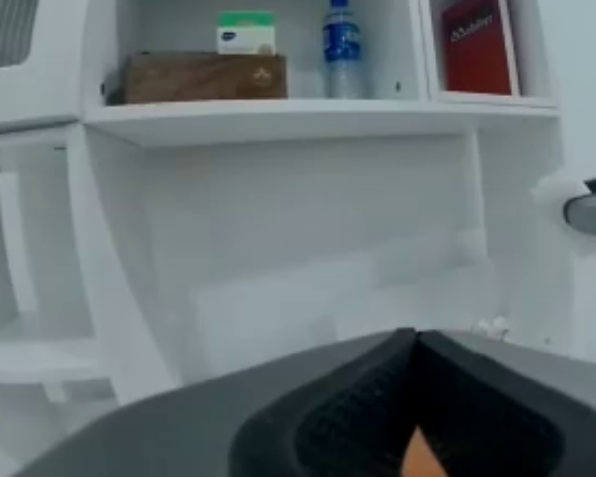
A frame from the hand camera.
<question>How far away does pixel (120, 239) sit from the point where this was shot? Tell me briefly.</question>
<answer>Roughly 0.429 metres from the viewpoint.</answer>
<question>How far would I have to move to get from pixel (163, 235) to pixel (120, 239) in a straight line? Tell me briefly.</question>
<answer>Straight line: 0.206 metres.</answer>
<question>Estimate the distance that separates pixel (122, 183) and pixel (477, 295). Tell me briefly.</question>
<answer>0.719 metres or so.</answer>
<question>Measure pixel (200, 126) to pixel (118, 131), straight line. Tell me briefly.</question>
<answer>approx 0.100 metres</answer>
